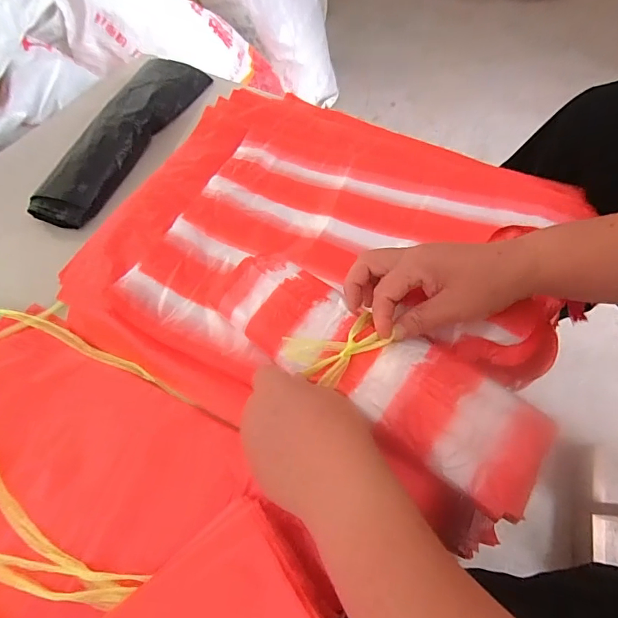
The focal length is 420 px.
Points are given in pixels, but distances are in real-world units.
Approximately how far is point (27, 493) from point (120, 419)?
3.71 inches

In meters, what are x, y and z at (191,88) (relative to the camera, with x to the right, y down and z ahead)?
(-0.193, -0.363, 0.685)

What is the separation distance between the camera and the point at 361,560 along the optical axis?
212mm

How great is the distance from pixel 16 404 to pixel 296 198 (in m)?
0.363

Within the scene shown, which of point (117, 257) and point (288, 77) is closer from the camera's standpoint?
point (117, 257)

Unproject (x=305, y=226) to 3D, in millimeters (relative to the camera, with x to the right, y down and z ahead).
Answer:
(-4, -94, 476)

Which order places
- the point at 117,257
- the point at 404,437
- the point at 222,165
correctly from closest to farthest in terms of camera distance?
the point at 404,437 < the point at 117,257 < the point at 222,165

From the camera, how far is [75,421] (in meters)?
0.399

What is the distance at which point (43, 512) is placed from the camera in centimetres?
35.9

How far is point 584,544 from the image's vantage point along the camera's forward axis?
66.8cm

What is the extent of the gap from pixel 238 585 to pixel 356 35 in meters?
1.704

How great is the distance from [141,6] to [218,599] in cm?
104.3

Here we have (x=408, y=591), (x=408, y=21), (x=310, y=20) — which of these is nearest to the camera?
(x=408, y=591)

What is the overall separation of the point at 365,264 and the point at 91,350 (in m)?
0.306

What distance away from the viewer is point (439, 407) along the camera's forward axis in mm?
314

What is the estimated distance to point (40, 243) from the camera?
585 mm

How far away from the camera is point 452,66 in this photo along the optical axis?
56.34 inches

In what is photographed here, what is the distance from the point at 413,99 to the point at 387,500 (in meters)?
1.438

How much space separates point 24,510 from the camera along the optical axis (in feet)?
1.179

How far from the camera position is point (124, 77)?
2.668ft

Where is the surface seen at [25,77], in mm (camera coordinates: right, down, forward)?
(-480, -392, 703)

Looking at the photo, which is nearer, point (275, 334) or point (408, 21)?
point (275, 334)

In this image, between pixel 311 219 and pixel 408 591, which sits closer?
pixel 408 591
